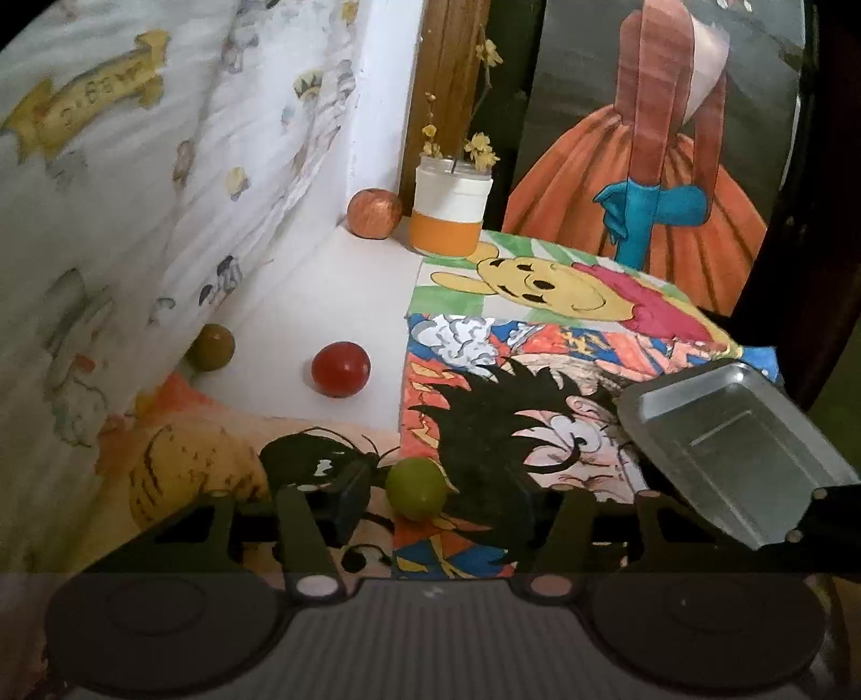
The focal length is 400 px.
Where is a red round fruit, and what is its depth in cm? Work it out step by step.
Pixel: (342, 365)
Edges: (311, 374), (370, 364)
Size in pixels = √((370 - 311)² + (374 - 364)²) = 60 px
Real size ≈ 3.2 cm
Depth = focal length × real size / size in pixels = 400 × 3.2 / 60 = 21.3 cm
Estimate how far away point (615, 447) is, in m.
0.216
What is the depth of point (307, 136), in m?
0.218
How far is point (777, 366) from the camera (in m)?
0.298
